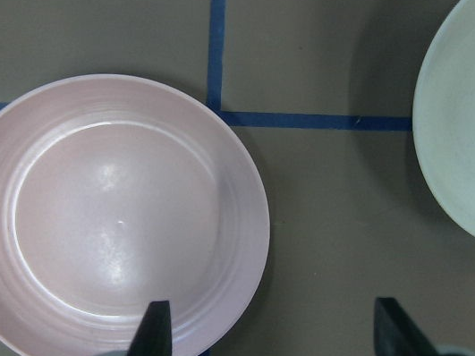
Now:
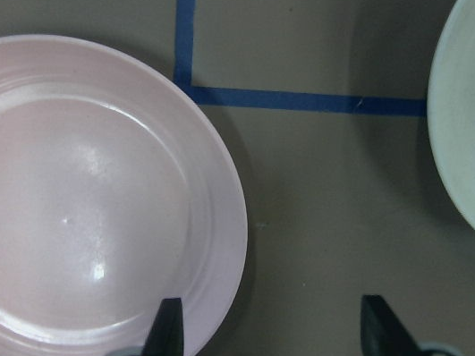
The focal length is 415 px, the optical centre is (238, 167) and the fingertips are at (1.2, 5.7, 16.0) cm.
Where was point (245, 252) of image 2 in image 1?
[267, 246]
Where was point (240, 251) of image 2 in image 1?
[263, 246]
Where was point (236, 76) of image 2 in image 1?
[257, 102]
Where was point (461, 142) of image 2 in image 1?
[441, 151]
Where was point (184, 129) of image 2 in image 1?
[216, 145]
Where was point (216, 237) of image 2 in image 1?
[243, 234]
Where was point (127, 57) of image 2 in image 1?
[168, 88]
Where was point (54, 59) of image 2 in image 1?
[111, 93]
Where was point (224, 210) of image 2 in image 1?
[249, 211]
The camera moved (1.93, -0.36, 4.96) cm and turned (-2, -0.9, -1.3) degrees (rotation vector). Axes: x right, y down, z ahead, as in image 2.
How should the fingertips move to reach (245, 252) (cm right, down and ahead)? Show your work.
In image 1: (267, 246)
Lens distortion: small
Without the rotation = (267, 246) rotated by (2, 0.9, 1.3) degrees = (272, 232)
Parallax in x = 272 − 245 = 27 px
Pixels from centre = 272 − 238 = 34 px
Depth = (focal length × move right − pixels from centre × move ahead) ÷ parallax = (415 × 1.93 − 34 × 4.96) ÷ 27 = (800.95 − 168.64) ÷ 27 = 632.31 ÷ 27 = 23.4 cm
Right of the camera = (x − centre x) × depth ÷ focal length = (245 − 238) × 23.4 ÷ 415 = 0.4 cm
Down from the camera = (y − centre y) × depth ÷ focal length = (252 − 167) × 23.4 ÷ 415 = 4.8 cm
From the fingertips = (right, down, depth) − fingertips = (0.4, 4.8, 23.4) − (1.2, 5.7, 16.0) = (-0.8, -0.9, 7.4) cm
If I closed now, would that point be between the fingertips? no
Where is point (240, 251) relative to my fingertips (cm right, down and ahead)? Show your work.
In image 1: (263, 246)
Lens distortion: small
Without the rotation = (263, 246) rotated by (2, 0.9, 1.3) degrees = (268, 232)
Parallax in x = 268 − 240 = 28 px
Pixels from centre = 268 − 238 = 30 px
Depth = (focal length × move right − pixels from centre × move ahead) ÷ parallax = (415 × 1.93 − 30 × 4.96) ÷ 28 = (800.95 − 148.8) ÷ 28 = 652.15 ÷ 28 = 23.3 cm
Right of the camera = (x − centre x) × depth ÷ focal length = (240 − 238) × 23.3 ÷ 415 = 0.1 cm
Down from the camera = (y − centre y) × depth ÷ focal length = (251 − 167) × 23.3 ÷ 415 = 4.7 cm
From the fingertips = (right, down, depth) − fingertips = (0.1, 4.7, 23.3) − (1.2, 5.7, 16.0) = (-1.1, -1.0, 7.3) cm
If I closed now, would that point be between the fingertips? no
